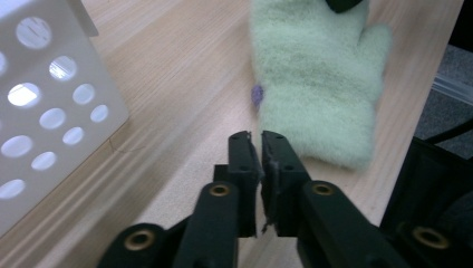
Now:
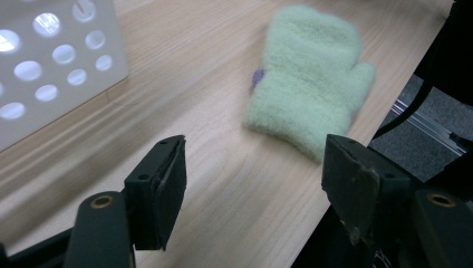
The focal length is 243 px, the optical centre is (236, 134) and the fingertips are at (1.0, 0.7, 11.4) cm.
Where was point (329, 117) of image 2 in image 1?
[351, 118]
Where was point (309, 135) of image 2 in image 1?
[337, 151]
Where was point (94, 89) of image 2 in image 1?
[95, 142]
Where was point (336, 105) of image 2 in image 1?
[354, 102]
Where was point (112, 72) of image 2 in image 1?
[110, 119]
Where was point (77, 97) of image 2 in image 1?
[79, 154]
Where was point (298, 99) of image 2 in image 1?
[311, 111]
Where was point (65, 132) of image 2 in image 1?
[72, 194]
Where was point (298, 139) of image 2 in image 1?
[326, 158]
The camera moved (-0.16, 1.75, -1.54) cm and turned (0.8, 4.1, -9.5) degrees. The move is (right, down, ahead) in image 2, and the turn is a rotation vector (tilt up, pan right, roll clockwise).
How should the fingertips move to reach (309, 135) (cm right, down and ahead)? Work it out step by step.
Same point in image 1: (337, 151)
Lens distortion: small
Without the rotation = (337, 151) rotated by (-0.8, -4.1, 9.5) degrees = (313, 169)
Disparity in y = 169 - 135 = 34 px
Pixels from centre = 169 - 134 = 35 px
Depth = (focal length × move down - pixels from centre × move ahead) / disparity = (243 × 1.75 - 35 × (-1.54)) / 34 = (425.25 - (-53.9)) / 34 = 479.15 / 34 = 14.1 cm
Right of the camera = (x - centre x) × depth / focal length = (309 - 236) × 14.1 / 243 = 4.2 cm
Down from the camera = (y - centre y) × depth / focal length = (135 - 134) × 14.1 / 243 = 0.1 cm
Offset = (right, down, depth) - fingertips = (4.2, 0.1, 14.1) - (1.0, 0.7, 11.4) = (3.2, -0.6, 2.7) cm
Between the fingers? no
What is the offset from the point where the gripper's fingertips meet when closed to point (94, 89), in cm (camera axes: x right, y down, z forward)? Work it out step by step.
Same point in image 1: (95, 142)
Lens distortion: small
Without the rotation = (95, 142) rotated by (-0.8, -4.1, 9.5) degrees = (71, 120)
Disparity in y = 120 - 89 = 31 px
Pixels from centre = 120 - 134 = -14 px
Depth = (focal length × move down - pixels from centre × move ahead) / disparity = (243 × 1.75 - (-14) × (-1.54)) / 31 = (425.25 - 21.56) / 31 = 403.69 / 31 = 13.0 cm
Right of the camera = (x - centre x) × depth / focal length = (94 - 236) × 13.0 / 243 = -7.6 cm
Down from the camera = (y - centre y) × depth / focal length = (89 - 134) × 13.0 / 243 = -2.4 cm
Offset = (right, down, depth) - fingertips = (-7.6, -2.4, 13.0) - (1.0, 0.7, 11.4) = (-8.6, -3.1, 1.6) cm
Between the fingers? no
